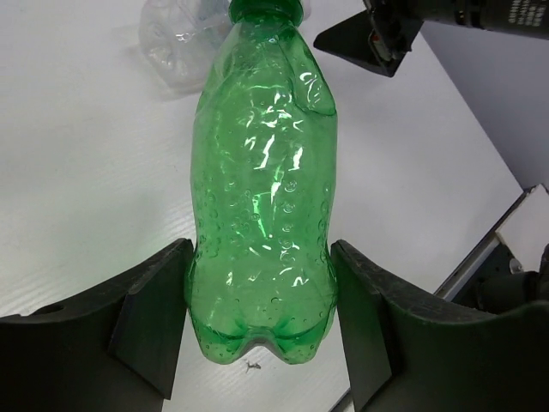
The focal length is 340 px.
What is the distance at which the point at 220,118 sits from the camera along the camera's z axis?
0.391 feet

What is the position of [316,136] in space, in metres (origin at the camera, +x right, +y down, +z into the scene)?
(0.015, -0.028, 0.125)

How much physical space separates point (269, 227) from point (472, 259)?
41.3 centimetres

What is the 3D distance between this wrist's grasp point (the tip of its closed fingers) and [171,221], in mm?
153

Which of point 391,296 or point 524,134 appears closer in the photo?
point 391,296

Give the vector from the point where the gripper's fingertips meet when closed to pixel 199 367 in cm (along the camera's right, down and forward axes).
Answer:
(-5.2, 10.1, 10.1)

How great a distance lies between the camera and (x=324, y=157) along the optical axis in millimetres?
127

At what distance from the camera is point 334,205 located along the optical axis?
361mm

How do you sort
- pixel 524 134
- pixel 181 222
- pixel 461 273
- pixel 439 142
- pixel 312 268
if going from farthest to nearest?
1. pixel 524 134
2. pixel 439 142
3. pixel 461 273
4. pixel 181 222
5. pixel 312 268

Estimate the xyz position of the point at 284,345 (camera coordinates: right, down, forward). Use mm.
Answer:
(3, 46, 114)

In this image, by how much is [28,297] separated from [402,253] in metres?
0.349

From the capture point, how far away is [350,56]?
0.312 meters

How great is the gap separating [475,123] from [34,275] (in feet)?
2.063

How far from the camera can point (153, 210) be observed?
0.274 m

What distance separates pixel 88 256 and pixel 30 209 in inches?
2.04

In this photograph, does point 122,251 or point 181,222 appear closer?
point 122,251

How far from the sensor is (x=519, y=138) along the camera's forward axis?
570mm

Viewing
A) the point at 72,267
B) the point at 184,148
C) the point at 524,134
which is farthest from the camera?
the point at 524,134

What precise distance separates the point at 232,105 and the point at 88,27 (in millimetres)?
272

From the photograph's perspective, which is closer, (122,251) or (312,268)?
(312,268)

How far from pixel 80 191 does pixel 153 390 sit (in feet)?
0.665

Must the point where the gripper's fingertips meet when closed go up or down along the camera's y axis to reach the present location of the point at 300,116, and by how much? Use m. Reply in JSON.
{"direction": "up", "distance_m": 0.050}

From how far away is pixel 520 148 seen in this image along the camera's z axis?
0.576 meters

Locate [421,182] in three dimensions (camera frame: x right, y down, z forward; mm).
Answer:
(191, -38, 440)

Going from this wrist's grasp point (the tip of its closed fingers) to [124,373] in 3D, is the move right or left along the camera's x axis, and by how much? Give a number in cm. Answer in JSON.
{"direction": "left", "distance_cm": 3.2}

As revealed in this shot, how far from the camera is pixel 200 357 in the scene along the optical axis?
0.253 metres

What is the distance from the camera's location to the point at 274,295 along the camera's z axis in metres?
0.112
